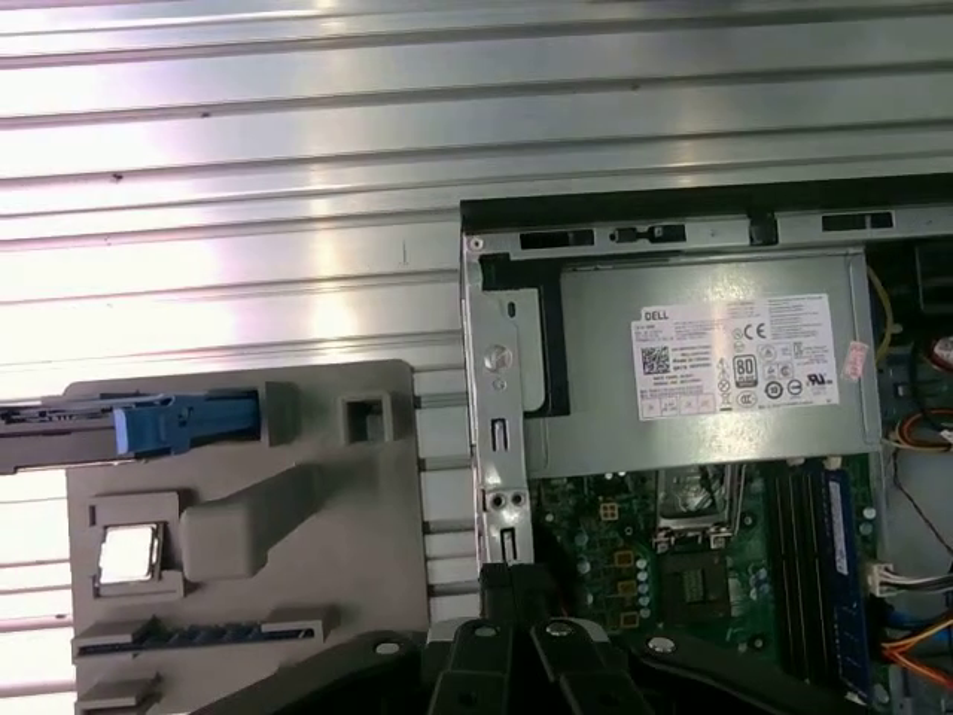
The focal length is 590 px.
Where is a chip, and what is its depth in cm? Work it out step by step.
Position in the image: (125, 557)
Edges: (100, 554), (160, 554)
Size in the image = 160 − 100 = 60 px
Real size ≈ 3.6 cm
Distance from the camera = focal length × real size ÷ size in the image = 590 × 3.6 ÷ 60 = 35.4 cm
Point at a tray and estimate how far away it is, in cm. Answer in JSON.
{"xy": [268, 596], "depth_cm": 36.2}
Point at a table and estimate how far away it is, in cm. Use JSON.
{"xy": [298, 134], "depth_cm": 38.4}
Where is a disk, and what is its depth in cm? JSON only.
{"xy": [149, 423], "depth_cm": 21.8}
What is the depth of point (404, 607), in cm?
36.5
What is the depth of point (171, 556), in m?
0.362
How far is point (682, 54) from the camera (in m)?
0.392
